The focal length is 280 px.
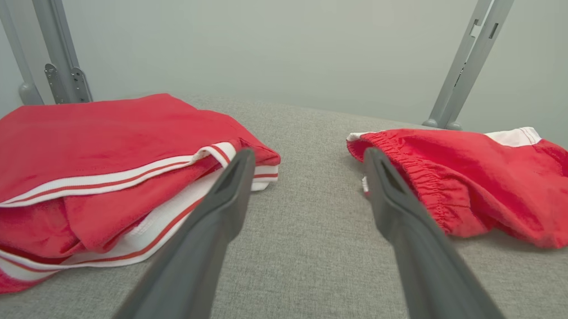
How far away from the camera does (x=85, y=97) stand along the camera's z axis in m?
0.778

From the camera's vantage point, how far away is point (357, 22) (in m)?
0.607

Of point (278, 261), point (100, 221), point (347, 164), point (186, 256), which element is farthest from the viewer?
point (347, 164)

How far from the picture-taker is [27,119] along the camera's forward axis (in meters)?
0.249

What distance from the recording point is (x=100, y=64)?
0.734m

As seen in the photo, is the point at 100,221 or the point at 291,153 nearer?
the point at 100,221

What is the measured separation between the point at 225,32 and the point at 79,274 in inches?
23.67

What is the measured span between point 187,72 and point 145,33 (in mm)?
129

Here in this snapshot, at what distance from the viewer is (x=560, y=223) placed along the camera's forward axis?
0.694ft

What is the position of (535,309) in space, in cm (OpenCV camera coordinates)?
(17.9, 10.8, 18.4)

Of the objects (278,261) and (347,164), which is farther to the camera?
(347,164)

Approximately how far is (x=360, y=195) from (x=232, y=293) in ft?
0.459

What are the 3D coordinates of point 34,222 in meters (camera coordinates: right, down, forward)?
(-0.155, 0.039, 0.176)

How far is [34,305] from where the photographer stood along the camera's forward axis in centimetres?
17.1

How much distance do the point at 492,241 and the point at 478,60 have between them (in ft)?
1.908

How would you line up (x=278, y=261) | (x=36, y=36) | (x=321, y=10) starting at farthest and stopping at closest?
(x=36, y=36) → (x=321, y=10) → (x=278, y=261)

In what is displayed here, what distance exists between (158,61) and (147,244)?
65.1 cm

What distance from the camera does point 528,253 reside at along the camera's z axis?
221mm

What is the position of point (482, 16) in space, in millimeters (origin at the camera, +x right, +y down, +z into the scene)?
(448, -324, 568)

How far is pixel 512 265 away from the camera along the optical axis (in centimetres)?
21.1

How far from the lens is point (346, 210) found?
0.244 metres

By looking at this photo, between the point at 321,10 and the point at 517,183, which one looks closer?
the point at 517,183

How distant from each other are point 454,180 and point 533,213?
0.231ft
